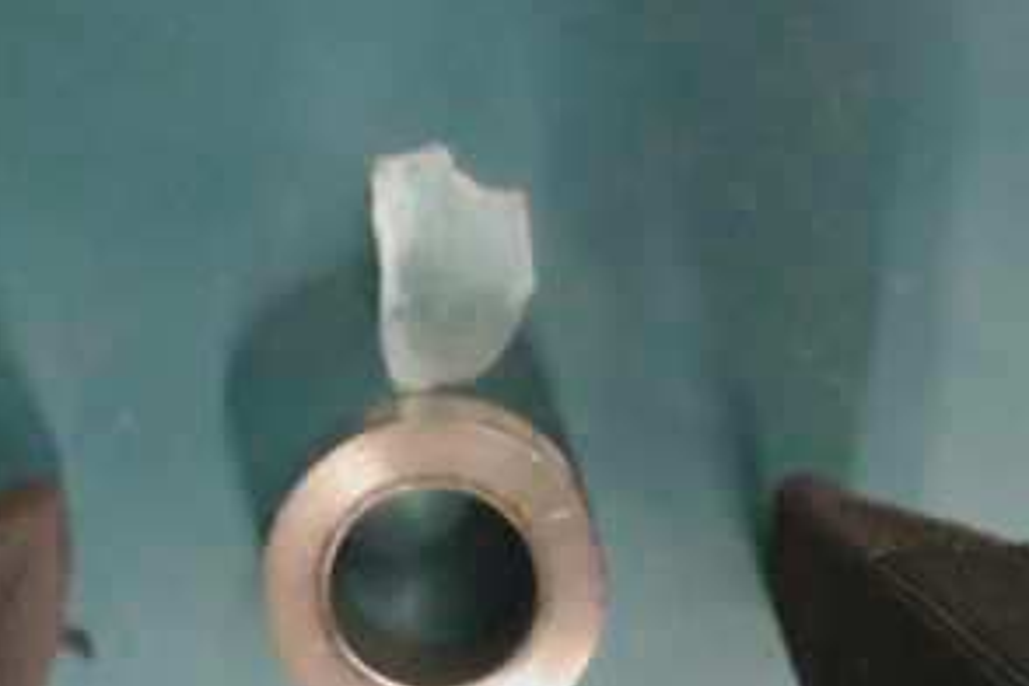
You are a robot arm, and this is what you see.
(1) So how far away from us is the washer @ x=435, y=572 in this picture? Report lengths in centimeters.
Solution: Its depth is about 17 centimeters.
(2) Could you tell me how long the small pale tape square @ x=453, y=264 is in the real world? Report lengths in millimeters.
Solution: I'd say 18 millimeters.
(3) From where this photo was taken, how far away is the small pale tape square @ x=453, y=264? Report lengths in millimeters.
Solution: Looks like 168 millimeters.
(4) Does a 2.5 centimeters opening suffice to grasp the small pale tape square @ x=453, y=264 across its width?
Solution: Yep
